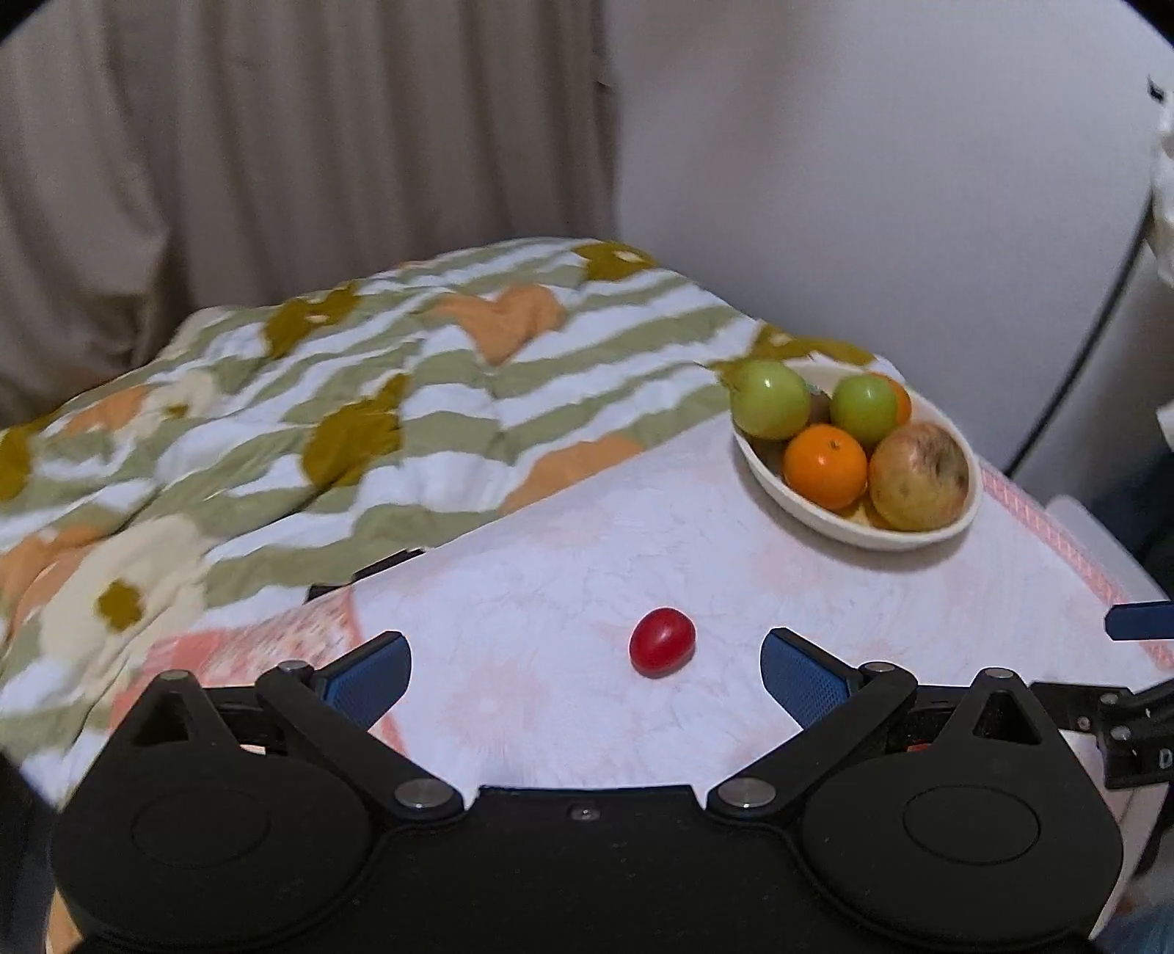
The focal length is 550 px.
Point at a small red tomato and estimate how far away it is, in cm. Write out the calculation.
Location: (662, 643)
Edges: (632, 663), (689, 620)
Span in the image = √((689 − 632)² + (663 − 620)²) = 71 px
Real span ≈ 3.6 cm
Depth = focal length × real span ÷ span in the image = 550 × 3.6 ÷ 71 = 27.9 cm
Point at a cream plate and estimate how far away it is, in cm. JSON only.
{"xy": [817, 514], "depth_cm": 30.5}
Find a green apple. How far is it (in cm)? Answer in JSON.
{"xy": [768, 395], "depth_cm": 32.6}
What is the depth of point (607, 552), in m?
0.328
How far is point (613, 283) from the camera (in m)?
0.997
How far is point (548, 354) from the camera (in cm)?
84.6
